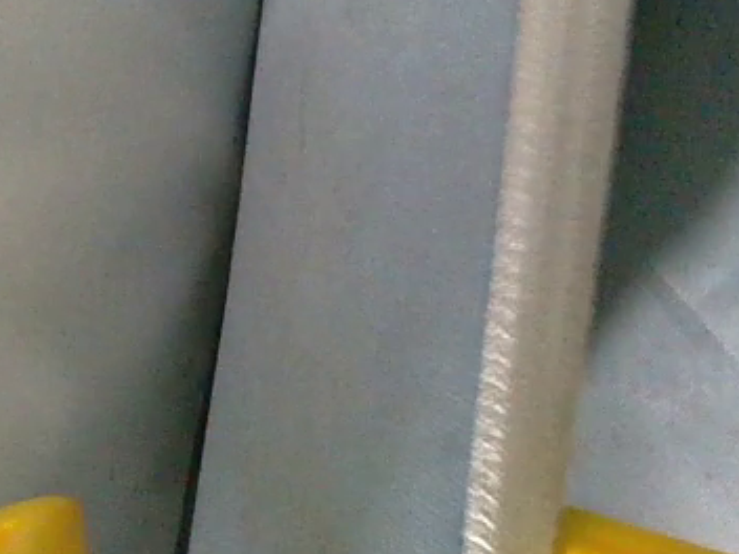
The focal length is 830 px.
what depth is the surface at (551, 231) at It's about 7.3cm away.
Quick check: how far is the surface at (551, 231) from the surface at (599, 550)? Roughly 3.1cm.
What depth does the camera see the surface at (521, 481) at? About 7.6cm.
